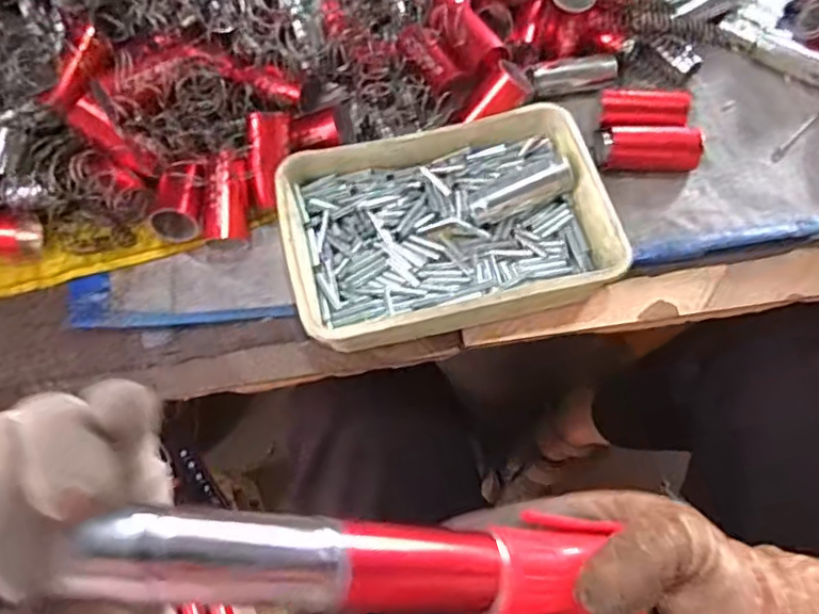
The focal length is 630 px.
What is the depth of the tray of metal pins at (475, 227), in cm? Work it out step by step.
Edges: (284, 261), (607, 195)
Physical size ≈ 21.6 cm
Apparent size = √((607 − 284)² + (261 − 195)²) = 330 px
Depth = focal length × physical size / apparent size = 630 × 21.6 / 330 = 41.2 cm
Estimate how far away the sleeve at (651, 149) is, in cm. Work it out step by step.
Edges: (601, 149), (703, 149)
Physical size ≈ 7.3 cm
Apparent size = 703 − 601 = 102 px
Depth = focal length × physical size / apparent size = 630 × 7.3 / 102 = 45.1 cm
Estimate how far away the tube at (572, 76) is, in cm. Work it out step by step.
Edges: (530, 82), (618, 67)
Physical size ≈ 6.7 cm
Apparent size = √((618 − 530)² + (82 − 67)²) = 89 px
Depth = focal length × physical size / apparent size = 630 × 6.7 / 89 = 47.4 cm
